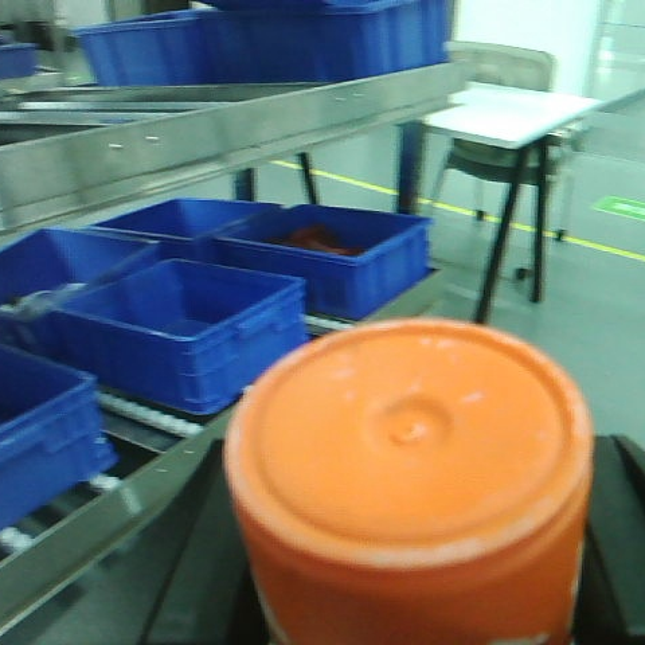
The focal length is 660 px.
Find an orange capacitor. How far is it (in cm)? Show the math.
Position in the image: (409, 458)
Endpoints: (229, 481), (591, 481)
Apparent size = 591 - 229 = 362 px
Physical size ~ 4.9 cm
Distance from the camera = focal length * physical size / apparent size = 660 * 4.9 / 362 = 8.9 cm
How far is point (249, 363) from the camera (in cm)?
123.1
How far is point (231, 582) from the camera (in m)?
0.103
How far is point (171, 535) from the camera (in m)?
0.092
